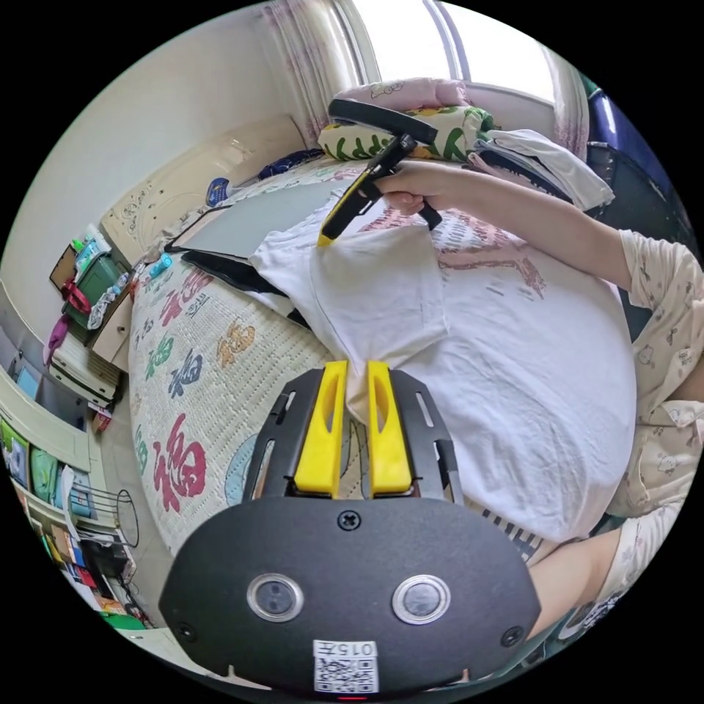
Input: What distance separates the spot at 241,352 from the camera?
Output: Its depth is about 0.482 metres.
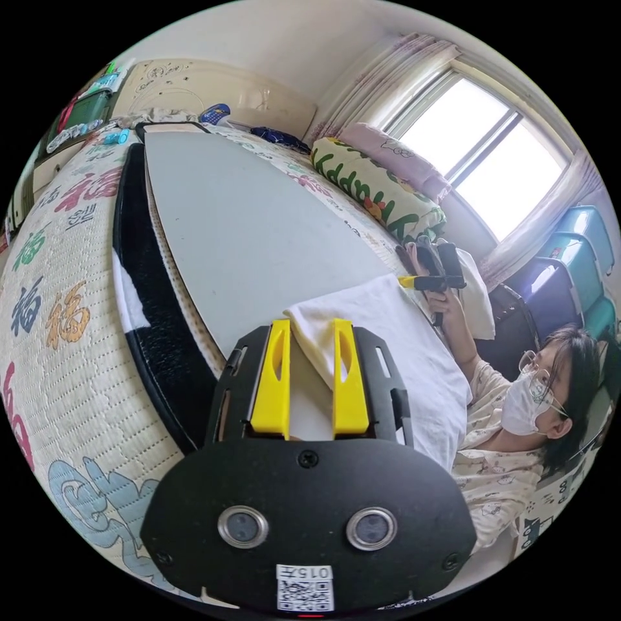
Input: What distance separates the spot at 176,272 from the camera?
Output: Its depth is about 0.320 metres.
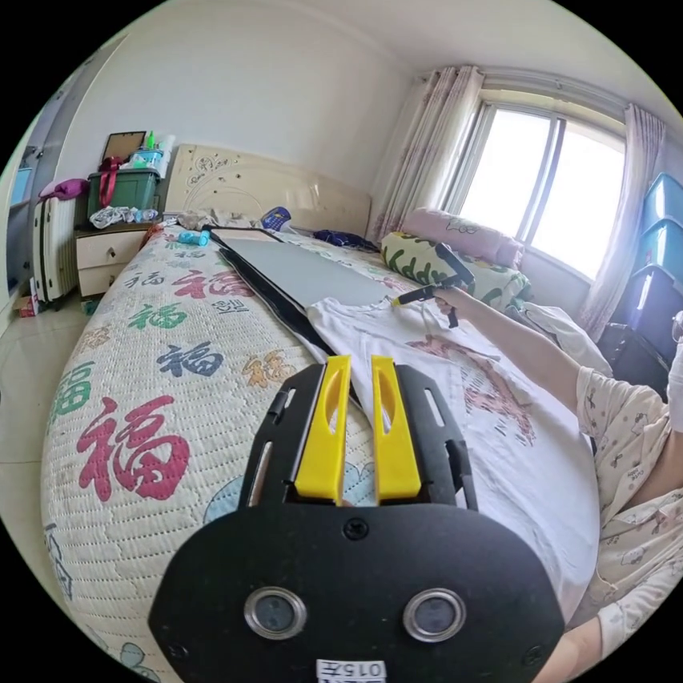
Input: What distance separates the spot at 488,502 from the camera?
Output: Its depth is about 0.316 metres.
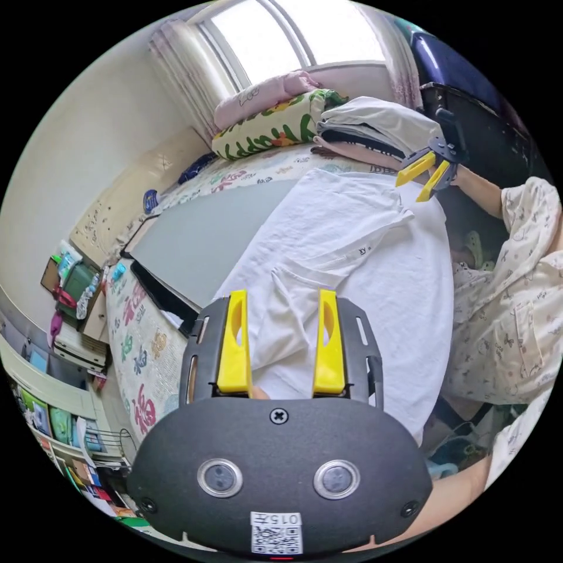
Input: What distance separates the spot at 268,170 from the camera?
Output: Its depth is about 1.233 metres.
